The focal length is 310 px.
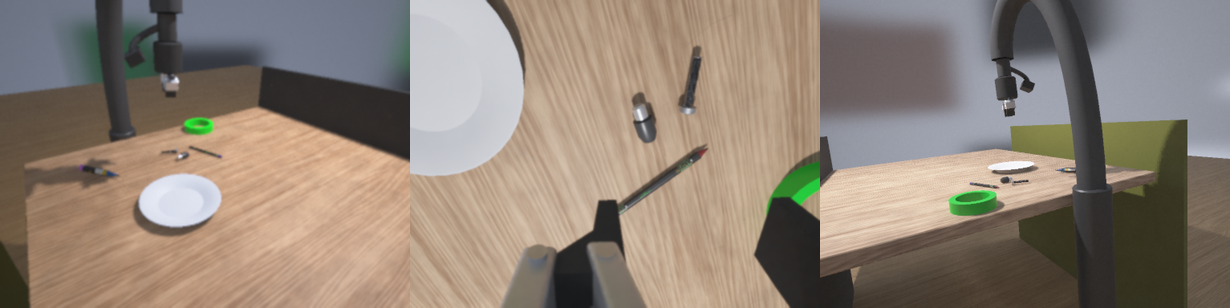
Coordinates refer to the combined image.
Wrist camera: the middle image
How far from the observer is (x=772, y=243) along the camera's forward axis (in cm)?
9.5

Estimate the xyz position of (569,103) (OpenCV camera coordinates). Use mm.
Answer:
(-42, -46, 276)

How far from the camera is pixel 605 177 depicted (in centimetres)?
31.3

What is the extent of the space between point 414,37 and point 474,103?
67 mm

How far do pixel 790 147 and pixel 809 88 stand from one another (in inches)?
2.34

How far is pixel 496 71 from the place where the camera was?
247 mm

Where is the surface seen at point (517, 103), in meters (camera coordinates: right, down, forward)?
(-0.083, -0.043, 0.252)

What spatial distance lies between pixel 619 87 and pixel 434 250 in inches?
10.64

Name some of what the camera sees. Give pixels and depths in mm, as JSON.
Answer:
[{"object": "plug", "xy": [644, 124], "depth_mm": 274}, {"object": "plate", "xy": [419, 81], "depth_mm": 249}, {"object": "bolt", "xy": [691, 88], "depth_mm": 273}, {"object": "pen", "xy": [661, 180], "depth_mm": 313}]

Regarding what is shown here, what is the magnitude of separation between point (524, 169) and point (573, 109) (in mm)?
79

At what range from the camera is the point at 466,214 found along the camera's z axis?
0.312 m

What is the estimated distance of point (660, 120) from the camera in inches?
11.56

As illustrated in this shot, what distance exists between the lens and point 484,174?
0.296 meters

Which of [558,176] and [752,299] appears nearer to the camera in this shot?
[558,176]

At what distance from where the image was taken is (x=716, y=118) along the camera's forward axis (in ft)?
0.981

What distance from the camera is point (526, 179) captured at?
0.996 feet
